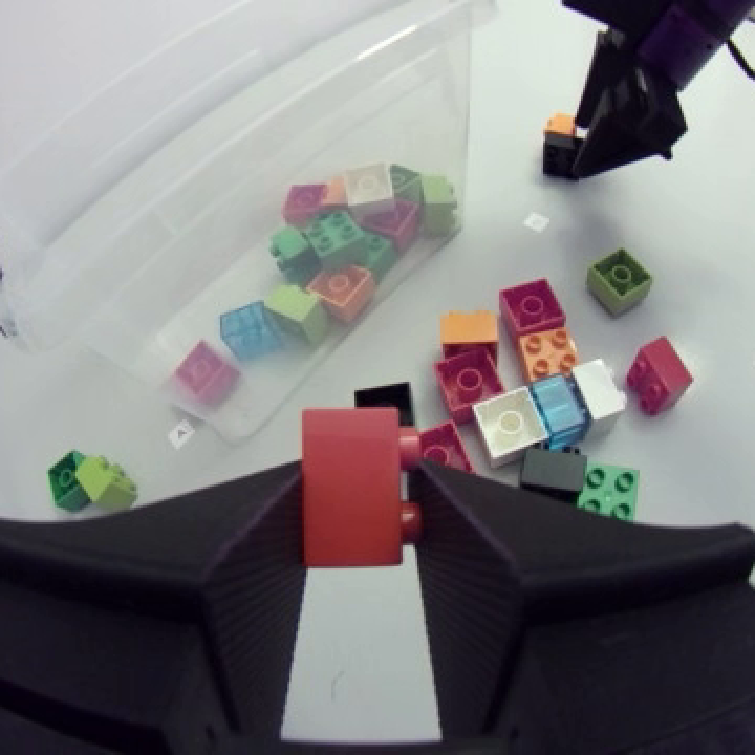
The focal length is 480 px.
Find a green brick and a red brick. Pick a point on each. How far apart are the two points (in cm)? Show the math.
Green brick: at (91, 483), depth: about 26.2 cm
Red brick: at (351, 487), depth: about 8.7 cm
Gap across the image: about 18.4 cm
Depth gap = 26.2 - 8.7 = 17.5 cm
Distance = sqrt(gap across the image^2 + depth gap^2) = sqrt(18.4^2 + 17.5^2) = 25.4 cm
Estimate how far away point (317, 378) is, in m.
0.302
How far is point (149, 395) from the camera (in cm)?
32.7
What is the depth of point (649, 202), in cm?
31.6
